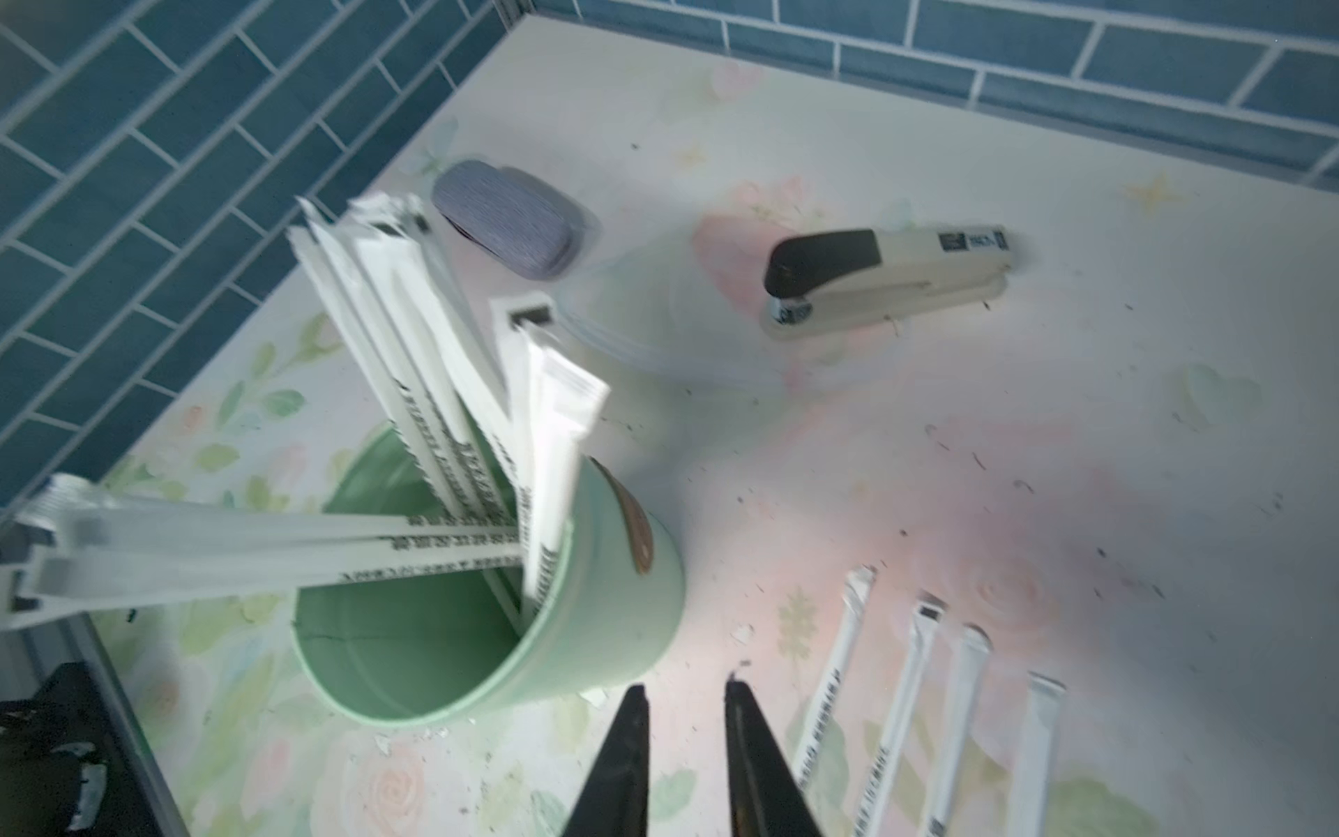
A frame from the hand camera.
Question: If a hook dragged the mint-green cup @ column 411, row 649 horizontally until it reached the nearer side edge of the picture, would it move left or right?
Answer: left

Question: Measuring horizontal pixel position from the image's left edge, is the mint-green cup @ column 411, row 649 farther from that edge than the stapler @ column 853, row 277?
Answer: no

